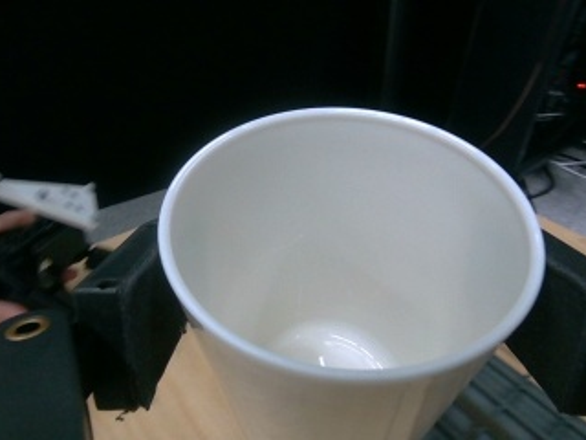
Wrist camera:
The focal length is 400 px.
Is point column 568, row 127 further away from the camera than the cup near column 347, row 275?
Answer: Yes
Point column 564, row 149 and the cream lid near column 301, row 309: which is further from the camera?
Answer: Not in the image
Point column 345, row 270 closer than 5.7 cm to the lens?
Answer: No
